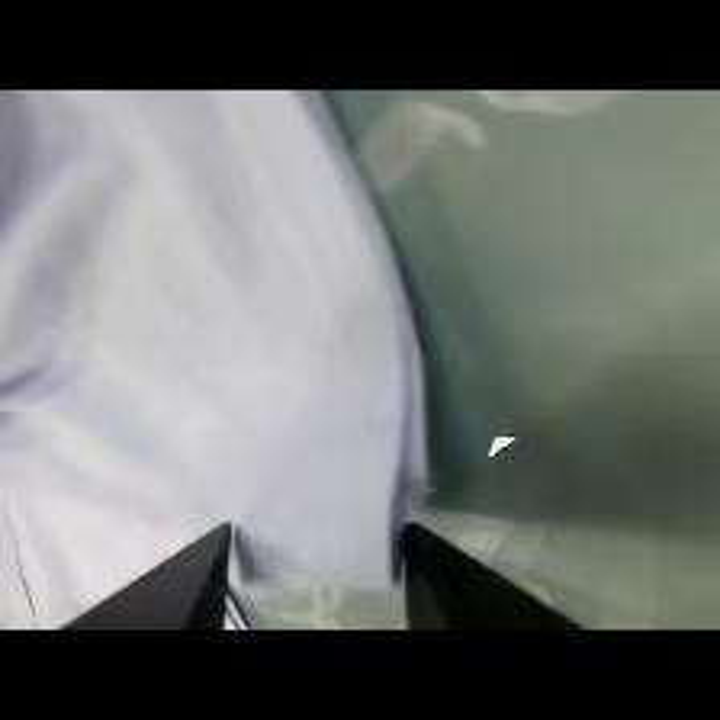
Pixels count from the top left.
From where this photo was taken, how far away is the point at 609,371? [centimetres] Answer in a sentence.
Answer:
The point at 609,371 lies at roughly 12.6 centimetres from the camera.
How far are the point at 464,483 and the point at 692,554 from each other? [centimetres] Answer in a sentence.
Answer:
The Euclidean distance from the point at 464,483 to the point at 692,554 measures 4.5 centimetres.
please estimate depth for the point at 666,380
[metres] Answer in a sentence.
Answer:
The depth of the point at 666,380 is 0.121 metres.
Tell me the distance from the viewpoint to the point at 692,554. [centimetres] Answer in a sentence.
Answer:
The point at 692,554 has a depth from the camera of 14.0 centimetres.
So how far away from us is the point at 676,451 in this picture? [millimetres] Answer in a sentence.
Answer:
In camera coordinates, the point at 676,451 has a depth of 128 millimetres.
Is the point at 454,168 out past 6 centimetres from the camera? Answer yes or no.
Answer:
yes
